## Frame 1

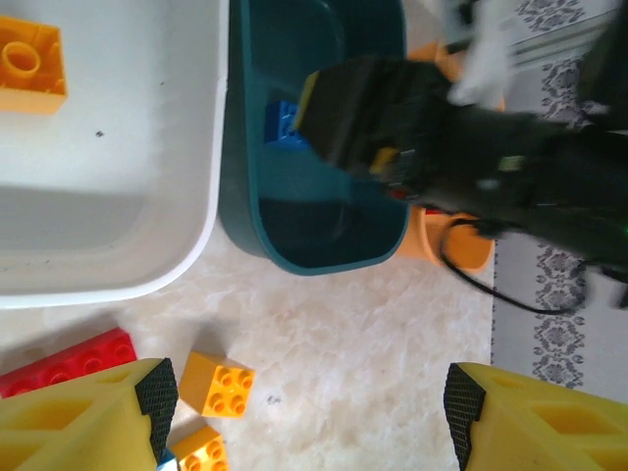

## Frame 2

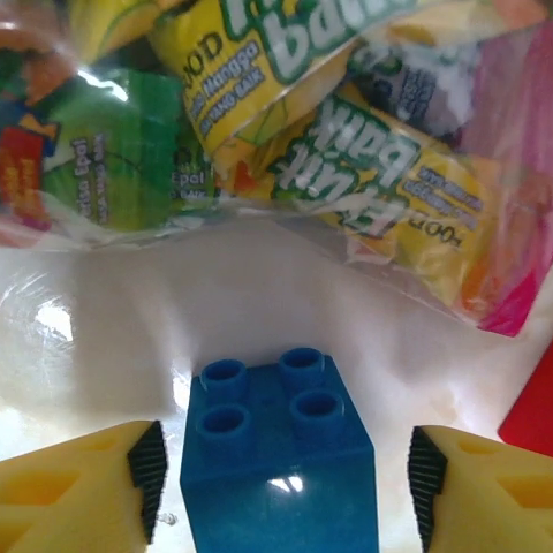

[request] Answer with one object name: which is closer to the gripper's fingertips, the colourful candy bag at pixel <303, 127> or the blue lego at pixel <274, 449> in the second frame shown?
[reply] blue lego
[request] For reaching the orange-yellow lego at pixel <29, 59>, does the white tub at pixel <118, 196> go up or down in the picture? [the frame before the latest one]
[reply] up
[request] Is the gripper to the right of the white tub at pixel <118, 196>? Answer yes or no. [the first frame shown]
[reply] yes
